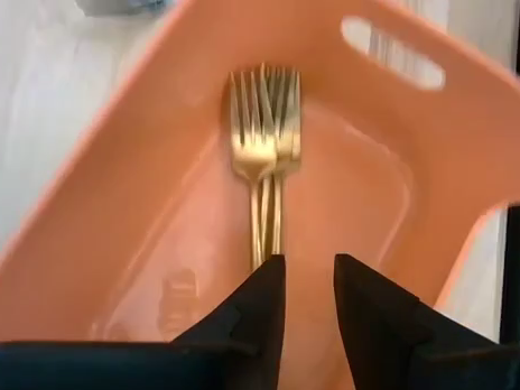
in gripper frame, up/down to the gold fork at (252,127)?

3.0 cm up

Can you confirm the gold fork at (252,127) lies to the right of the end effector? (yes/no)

No

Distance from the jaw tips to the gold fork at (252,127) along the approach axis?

About 8.7 cm

